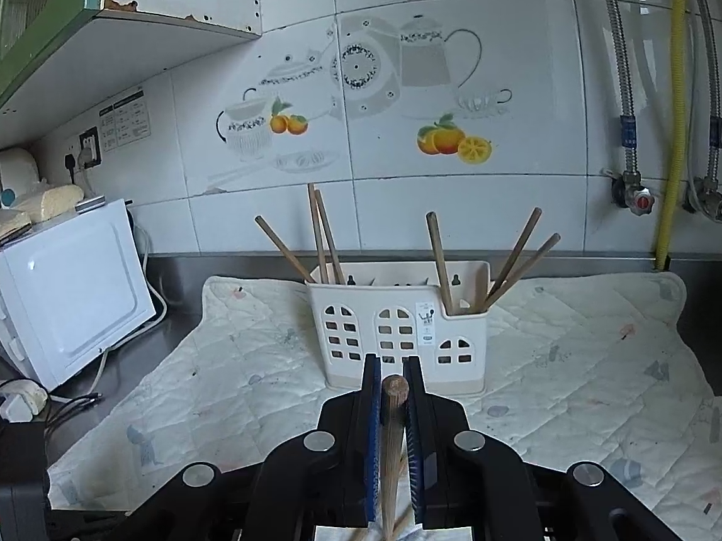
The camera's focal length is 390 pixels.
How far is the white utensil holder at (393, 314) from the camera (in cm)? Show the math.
True size ≈ 18.6 cm
Opposite edges: (317, 329), (486, 329)
Size in the image = 486 − 317 = 169 px
Depth = focal length × true size / size in the image = 390 × 18.6 / 169 = 42.9 cm
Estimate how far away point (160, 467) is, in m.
0.330
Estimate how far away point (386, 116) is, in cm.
50.7
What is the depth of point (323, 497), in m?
0.067
